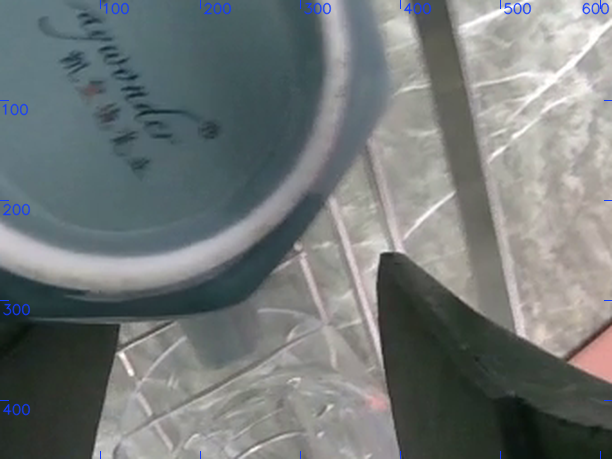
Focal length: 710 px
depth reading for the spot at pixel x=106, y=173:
0.071m
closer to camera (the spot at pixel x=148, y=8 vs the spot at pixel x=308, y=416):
the spot at pixel x=148, y=8
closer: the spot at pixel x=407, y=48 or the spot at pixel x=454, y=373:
the spot at pixel x=454, y=373
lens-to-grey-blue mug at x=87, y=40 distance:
0.066m
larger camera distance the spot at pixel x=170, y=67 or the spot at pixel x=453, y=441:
the spot at pixel x=453, y=441
